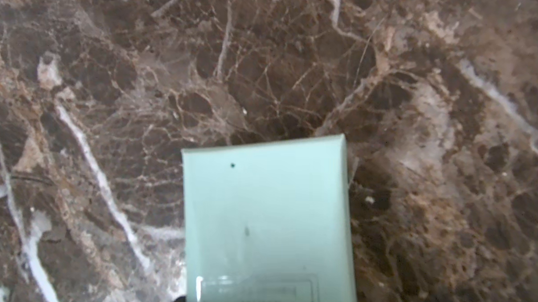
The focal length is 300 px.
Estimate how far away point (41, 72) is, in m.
0.14
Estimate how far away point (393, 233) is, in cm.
10.8
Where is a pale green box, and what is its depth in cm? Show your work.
Position in the image: (272, 295)
Edges: (188, 284), (353, 271)
Size in pixels = √((353 − 188)² + (284 − 271)²) = 166 px
True size ≈ 4.7 cm
Distance from the camera = focal length × true size ÷ size in pixels = 300 × 4.7 ÷ 166 = 8.5 cm
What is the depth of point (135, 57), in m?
0.13
